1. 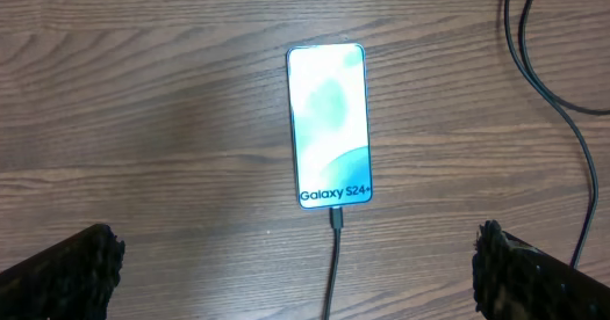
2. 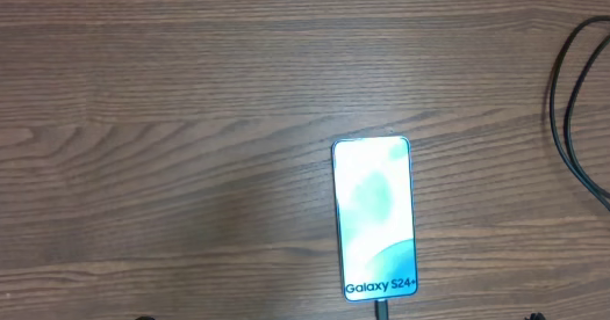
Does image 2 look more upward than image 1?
yes
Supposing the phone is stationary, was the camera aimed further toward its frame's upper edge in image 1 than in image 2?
no
